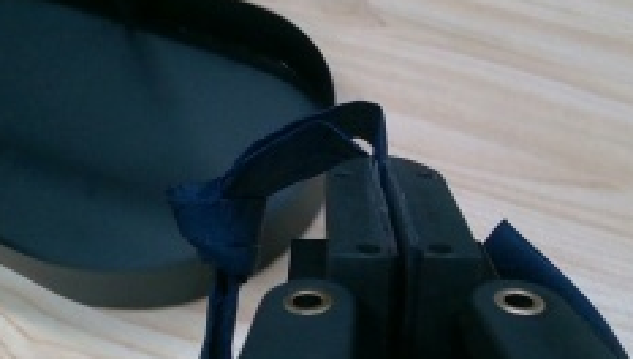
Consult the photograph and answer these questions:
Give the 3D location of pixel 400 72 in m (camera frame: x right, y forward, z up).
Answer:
(0.043, 0.296, 0.054)

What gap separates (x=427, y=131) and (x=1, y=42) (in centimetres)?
23.5

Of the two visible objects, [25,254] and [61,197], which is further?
[61,197]

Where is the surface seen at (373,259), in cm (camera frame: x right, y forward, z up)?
(0.8, 7.7, -1.1)

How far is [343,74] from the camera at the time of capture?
0.975 feet

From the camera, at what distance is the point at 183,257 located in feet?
0.764

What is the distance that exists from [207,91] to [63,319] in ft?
0.414

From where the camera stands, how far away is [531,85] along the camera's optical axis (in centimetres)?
28.7

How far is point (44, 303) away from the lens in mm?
223

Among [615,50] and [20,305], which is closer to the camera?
[20,305]

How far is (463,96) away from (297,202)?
10.9cm

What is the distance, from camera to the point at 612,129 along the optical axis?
0.267m

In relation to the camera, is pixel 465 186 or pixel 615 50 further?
pixel 615 50

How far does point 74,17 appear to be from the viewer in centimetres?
33.5

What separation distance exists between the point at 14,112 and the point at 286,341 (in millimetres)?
271

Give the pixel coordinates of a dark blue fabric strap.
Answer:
(281, 169)

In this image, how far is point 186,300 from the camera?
219mm

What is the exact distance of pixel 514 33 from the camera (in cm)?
31.2
